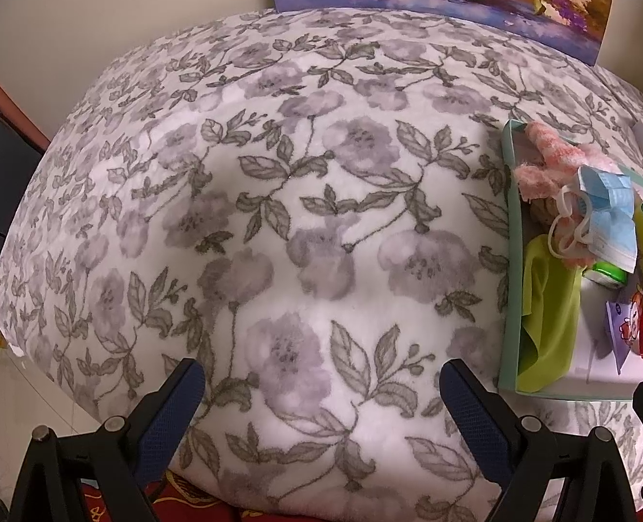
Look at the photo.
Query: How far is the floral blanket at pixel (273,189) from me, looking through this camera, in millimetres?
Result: Approximately 256 mm.
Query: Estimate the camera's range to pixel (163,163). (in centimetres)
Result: Estimated at 29.8 cm.
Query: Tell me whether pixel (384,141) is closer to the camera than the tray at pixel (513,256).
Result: No
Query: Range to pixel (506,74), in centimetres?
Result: I'd say 27.3 cm.
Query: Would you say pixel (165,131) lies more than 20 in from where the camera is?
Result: No
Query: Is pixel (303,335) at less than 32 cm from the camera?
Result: Yes
